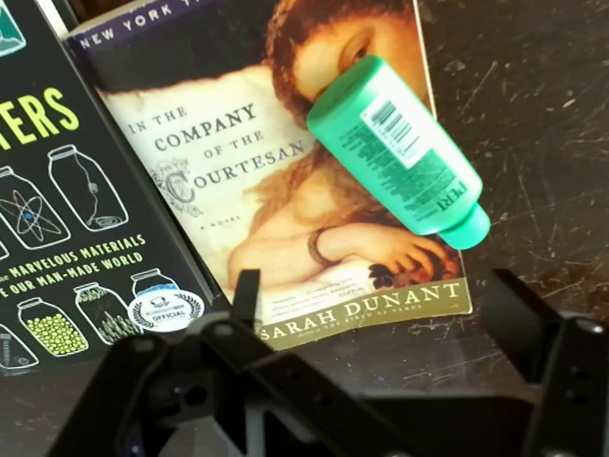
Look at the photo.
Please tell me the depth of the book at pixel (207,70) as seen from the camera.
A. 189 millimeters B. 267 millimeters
A
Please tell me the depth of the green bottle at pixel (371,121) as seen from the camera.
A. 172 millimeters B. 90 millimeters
A
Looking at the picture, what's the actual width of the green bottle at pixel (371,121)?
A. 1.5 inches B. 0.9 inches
A
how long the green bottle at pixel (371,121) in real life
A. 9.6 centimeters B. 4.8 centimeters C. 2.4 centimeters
A
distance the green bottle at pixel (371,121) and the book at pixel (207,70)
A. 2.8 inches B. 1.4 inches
A
